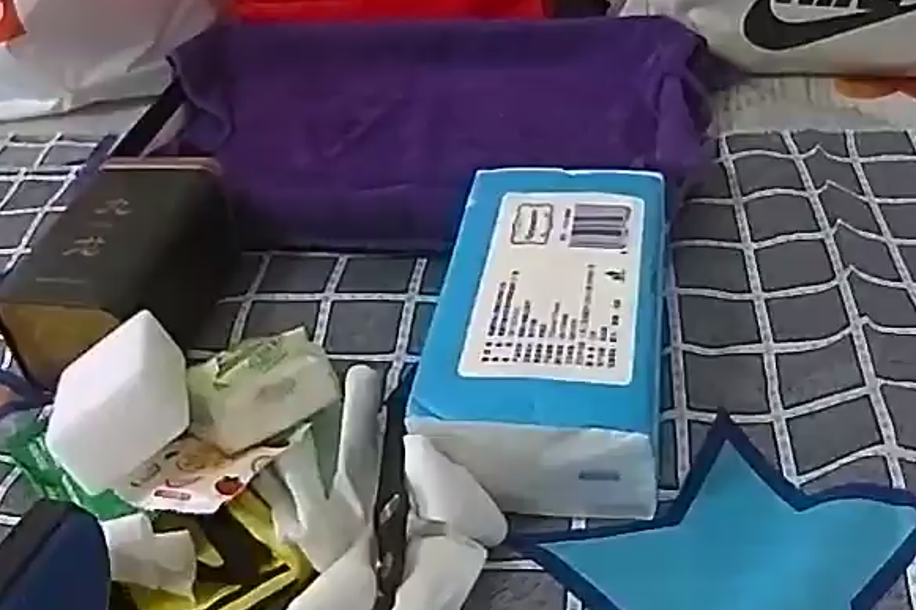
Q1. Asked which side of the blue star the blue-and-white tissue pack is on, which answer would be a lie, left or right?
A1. right

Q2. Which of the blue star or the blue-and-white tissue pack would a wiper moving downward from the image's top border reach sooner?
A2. the blue-and-white tissue pack

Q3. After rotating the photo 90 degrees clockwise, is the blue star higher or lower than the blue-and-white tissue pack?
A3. lower

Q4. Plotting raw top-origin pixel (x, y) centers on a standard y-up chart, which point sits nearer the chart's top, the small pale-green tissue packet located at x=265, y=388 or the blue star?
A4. the blue star

